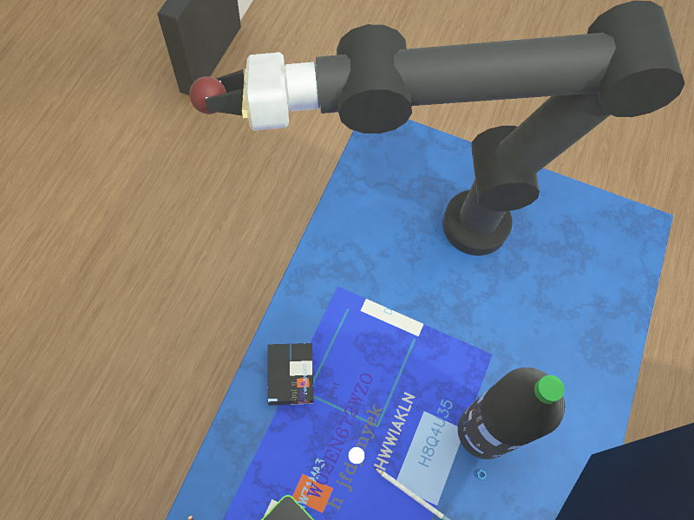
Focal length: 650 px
Prompt: how far is the ball seen at x=204, y=92 from the coin seen at x=356, y=455 in real life
Answer in centimeters. Tell me briefly.
Response: Straight line: 58.0 cm.

Prompt: How much further from the lens than the ball seen at x=204, y=92 is the coin seen at x=356, y=455? Answer in centimeters. Tell me briefly.
Response: Just about 21.3 cm.

Prompt: Determine whether the bottle seen at x=512, y=413 is positioned farther from the camera than the box seen at x=290, y=373. True or false?
Response: False.

Prompt: Need to know the nearer one: point x=475, y=426 or point x=399, y=56. Tell me briefly.
Response: It's point x=399, y=56.

Prompt: Say the depth of point x=677, y=211. Answer in centimeters. Tell me briefly.
Response: It's about 203.9 cm away.

Prompt: Straight-line distance, point x=610, y=81 to the box seen at x=290, y=373? Answer in centimeters. Tell me briefly.
Response: I get 61.5 cm.

